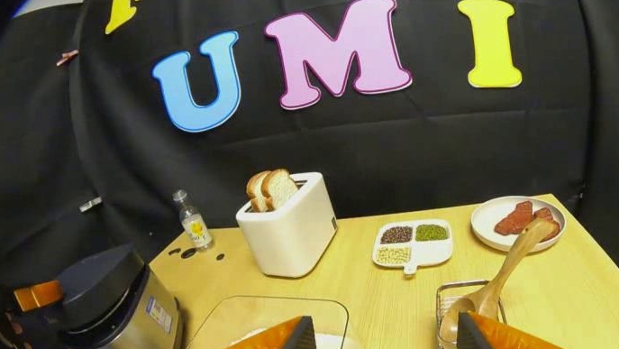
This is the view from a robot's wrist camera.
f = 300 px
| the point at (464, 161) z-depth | 73.4 cm. |
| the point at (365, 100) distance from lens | 75.4 cm. |
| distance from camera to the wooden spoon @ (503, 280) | 23.8 cm. |
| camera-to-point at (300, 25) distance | 73.2 cm. |
